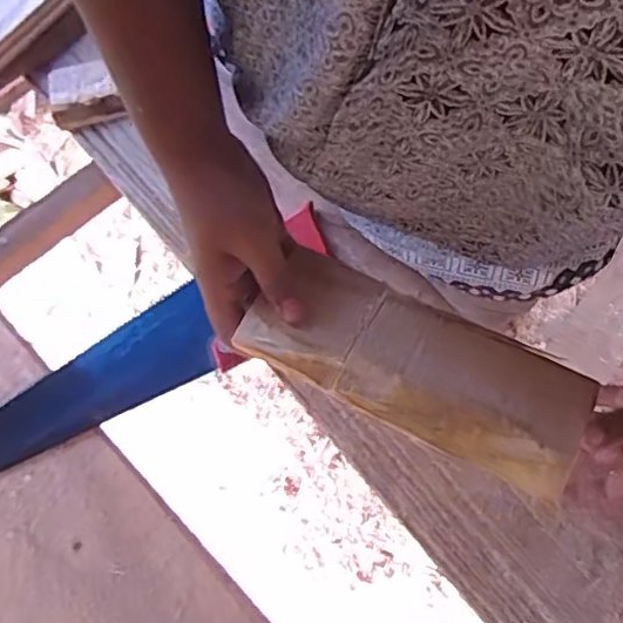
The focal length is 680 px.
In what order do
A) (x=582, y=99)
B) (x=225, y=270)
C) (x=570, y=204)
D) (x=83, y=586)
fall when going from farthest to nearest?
(x=83, y=586)
(x=225, y=270)
(x=570, y=204)
(x=582, y=99)

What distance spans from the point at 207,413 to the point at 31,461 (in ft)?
2.525

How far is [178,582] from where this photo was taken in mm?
594

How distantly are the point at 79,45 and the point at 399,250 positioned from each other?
39.6 cm

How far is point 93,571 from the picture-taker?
60.0 centimetres

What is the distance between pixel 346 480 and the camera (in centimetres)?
124.4

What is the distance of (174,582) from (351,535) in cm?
69.5

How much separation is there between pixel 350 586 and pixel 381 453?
0.750m

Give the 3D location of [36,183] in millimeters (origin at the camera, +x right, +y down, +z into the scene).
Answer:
(-658, -322, 1795)

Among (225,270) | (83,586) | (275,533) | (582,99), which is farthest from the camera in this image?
(275,533)

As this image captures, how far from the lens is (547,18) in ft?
0.739

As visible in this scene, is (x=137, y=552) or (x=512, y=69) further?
(x=137, y=552)

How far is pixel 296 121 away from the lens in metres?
0.339

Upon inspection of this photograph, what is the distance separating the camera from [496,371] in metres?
0.445

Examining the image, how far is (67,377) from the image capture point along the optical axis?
64.5 cm

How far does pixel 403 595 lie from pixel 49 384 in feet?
2.709

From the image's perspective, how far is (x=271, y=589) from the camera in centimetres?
133.0

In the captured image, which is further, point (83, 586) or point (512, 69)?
point (83, 586)

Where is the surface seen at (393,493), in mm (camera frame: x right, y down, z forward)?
(73, 151, 576)

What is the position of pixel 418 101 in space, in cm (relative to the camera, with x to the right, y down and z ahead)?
(4.9, -9.5, 29.8)

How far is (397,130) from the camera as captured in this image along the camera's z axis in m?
0.322

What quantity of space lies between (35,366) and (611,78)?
22.26 inches

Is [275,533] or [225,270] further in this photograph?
[275,533]
